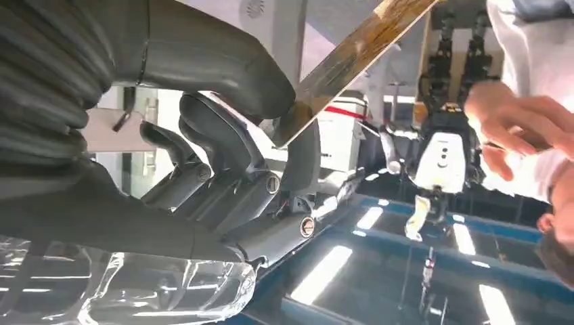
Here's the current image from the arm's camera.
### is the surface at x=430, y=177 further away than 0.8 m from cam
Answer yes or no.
Yes

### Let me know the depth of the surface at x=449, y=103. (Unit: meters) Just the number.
1.89

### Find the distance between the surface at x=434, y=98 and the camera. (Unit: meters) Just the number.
1.88

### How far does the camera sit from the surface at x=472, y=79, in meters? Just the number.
1.84

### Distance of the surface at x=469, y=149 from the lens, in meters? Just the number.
1.80

